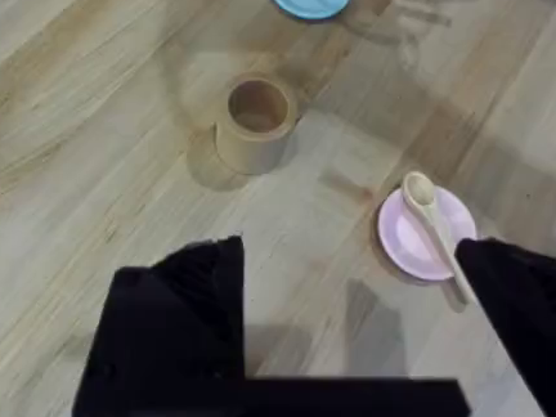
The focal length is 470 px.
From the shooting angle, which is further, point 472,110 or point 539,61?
point 539,61

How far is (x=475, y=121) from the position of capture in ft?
1.429

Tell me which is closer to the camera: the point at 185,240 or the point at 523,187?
the point at 185,240

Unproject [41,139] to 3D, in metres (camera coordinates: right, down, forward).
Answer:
(-0.190, -0.055, 0.365)

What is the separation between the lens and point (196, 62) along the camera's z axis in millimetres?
412

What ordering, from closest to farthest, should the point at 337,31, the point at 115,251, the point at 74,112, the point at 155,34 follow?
the point at 115,251 → the point at 74,112 → the point at 155,34 → the point at 337,31

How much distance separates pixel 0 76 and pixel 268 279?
0.917 ft

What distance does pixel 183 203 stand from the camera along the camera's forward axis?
1.199 ft

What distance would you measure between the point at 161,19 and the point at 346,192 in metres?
0.229

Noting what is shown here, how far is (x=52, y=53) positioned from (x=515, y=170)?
41.4cm

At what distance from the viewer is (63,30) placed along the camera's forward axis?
0.403 m

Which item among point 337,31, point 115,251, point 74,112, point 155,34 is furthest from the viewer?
point 337,31

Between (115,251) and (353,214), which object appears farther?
(353,214)

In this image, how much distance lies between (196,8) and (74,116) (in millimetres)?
154

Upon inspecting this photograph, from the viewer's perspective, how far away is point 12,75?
1.248ft

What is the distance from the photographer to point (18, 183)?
35.0 centimetres

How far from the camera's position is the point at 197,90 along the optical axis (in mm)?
403

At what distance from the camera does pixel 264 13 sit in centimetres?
44.2

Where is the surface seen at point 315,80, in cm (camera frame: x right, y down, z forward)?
(3.3, -11.5, 42.5)

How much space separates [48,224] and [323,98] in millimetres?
252

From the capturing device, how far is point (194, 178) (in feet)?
1.229

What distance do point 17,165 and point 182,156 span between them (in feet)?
0.421

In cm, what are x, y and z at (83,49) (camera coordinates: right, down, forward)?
(-17.0, -13.9, 39.9)
